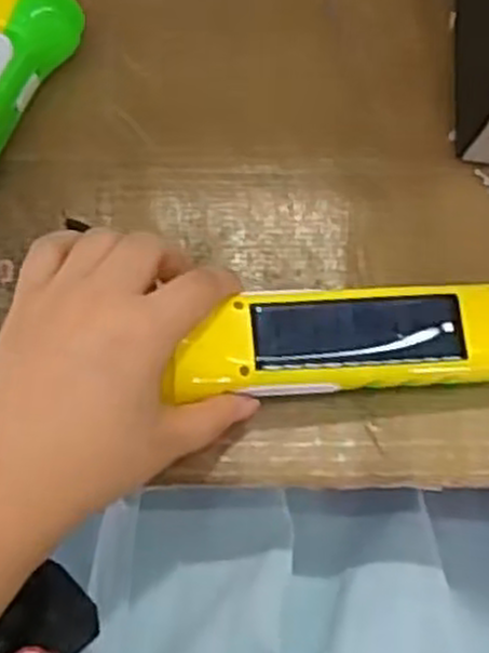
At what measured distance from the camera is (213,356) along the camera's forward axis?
34.9 centimetres

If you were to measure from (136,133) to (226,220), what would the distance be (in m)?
0.067

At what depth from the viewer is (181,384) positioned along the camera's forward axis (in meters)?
0.345

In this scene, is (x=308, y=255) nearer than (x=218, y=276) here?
No

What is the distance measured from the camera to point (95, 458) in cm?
30.9

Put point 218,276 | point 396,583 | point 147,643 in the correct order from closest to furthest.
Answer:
point 218,276 → point 147,643 → point 396,583

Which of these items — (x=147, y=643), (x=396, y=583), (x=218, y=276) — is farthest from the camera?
(x=396, y=583)

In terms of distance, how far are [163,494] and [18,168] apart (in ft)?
0.600

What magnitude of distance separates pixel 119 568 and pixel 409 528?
0.533 ft

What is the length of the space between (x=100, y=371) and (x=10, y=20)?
0.187 m

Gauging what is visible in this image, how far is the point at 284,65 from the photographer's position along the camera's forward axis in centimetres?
44.6

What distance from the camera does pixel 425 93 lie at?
44.0 centimetres

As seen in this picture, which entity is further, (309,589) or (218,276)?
(309,589)

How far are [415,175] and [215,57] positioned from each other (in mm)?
124

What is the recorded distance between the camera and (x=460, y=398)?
402 mm

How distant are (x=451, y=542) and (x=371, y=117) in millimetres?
233

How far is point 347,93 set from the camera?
0.441 metres

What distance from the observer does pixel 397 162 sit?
1.414 ft

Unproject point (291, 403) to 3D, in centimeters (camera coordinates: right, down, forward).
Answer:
(2.1, 3.5, 39.6)

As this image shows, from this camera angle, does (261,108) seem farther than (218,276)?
Yes

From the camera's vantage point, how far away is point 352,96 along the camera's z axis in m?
0.440

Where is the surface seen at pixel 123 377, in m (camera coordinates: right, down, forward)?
(-0.045, 0.019, 0.311)

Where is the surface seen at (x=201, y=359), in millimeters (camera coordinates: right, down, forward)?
(-18, 13, 347)
